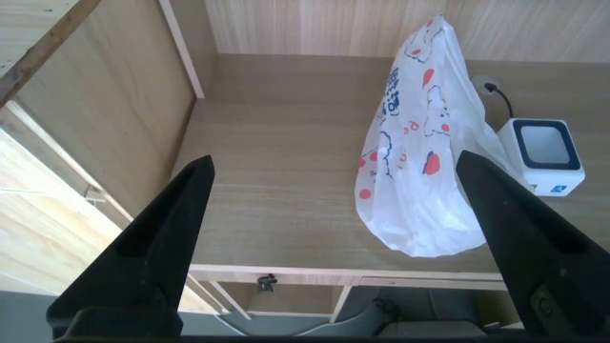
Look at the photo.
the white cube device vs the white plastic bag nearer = white plastic bag
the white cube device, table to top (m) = 0.062
